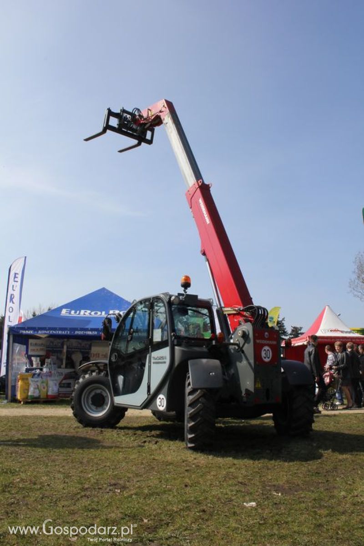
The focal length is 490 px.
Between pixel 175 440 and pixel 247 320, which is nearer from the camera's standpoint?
pixel 175 440

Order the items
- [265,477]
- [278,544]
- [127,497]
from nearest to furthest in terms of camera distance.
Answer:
[278,544]
[127,497]
[265,477]

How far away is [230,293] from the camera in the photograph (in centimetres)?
1048

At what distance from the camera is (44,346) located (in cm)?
1634

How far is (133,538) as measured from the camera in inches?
137

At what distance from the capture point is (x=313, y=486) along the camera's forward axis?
4.85 metres

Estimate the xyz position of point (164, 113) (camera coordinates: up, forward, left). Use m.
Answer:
(4.13, 12.64, 0.45)

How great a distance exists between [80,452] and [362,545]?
13.3 ft

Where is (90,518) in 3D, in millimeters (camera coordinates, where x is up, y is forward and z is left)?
(-1916, 3791, 714)

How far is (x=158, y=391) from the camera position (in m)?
7.26

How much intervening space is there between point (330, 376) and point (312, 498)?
361 inches

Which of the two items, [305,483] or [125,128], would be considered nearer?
[305,483]

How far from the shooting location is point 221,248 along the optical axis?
1088 centimetres

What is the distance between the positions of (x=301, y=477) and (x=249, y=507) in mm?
1255

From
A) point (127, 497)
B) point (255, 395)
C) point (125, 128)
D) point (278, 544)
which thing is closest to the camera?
point (278, 544)

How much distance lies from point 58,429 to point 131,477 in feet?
13.0

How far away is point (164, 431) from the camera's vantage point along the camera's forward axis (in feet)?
28.7

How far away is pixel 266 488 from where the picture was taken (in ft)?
15.6

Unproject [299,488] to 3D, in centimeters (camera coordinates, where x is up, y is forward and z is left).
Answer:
(-211, 477, -115)

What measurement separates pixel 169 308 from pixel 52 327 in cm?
914

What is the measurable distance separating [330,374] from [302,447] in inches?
267

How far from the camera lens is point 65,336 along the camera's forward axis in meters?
16.0
